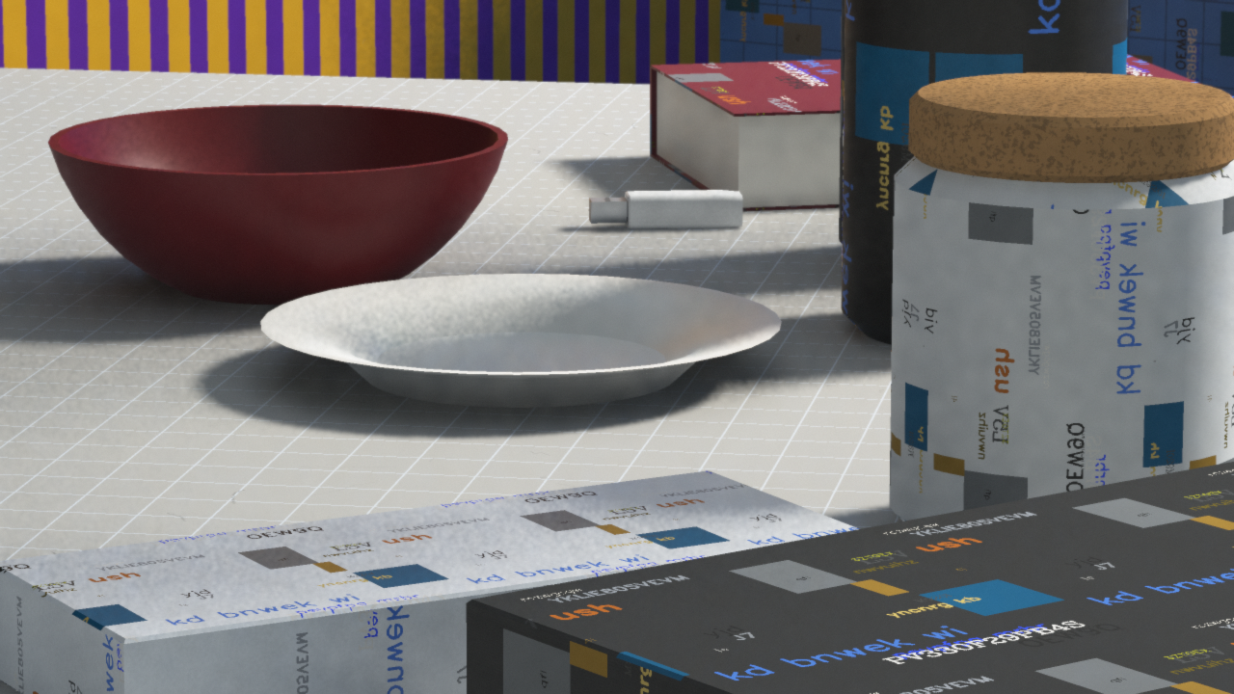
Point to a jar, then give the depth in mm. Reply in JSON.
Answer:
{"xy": [1059, 287], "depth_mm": 1011}

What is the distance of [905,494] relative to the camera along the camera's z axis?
1.05 m

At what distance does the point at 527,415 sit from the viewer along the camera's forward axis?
118.6 cm

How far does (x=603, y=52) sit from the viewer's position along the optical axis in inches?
198.95

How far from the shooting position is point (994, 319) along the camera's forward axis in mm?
1017

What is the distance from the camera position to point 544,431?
1168mm

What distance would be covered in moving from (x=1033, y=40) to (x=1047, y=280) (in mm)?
244

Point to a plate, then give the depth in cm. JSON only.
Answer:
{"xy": [521, 335], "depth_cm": 127.0}

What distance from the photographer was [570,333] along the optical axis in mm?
1274

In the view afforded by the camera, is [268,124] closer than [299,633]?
No

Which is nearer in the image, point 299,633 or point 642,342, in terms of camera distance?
point 299,633

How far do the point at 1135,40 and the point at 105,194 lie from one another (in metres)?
3.68

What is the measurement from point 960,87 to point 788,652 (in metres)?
0.27

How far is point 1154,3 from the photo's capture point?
4892 millimetres

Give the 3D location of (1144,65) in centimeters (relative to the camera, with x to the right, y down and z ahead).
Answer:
(18.8, -10.0, 160.7)

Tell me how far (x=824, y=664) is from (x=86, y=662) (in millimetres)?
163

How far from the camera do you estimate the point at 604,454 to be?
3.746ft

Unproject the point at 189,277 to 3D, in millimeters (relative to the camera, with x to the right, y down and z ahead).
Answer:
(-126, -21, 1325)

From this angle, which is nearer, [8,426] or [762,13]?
[8,426]
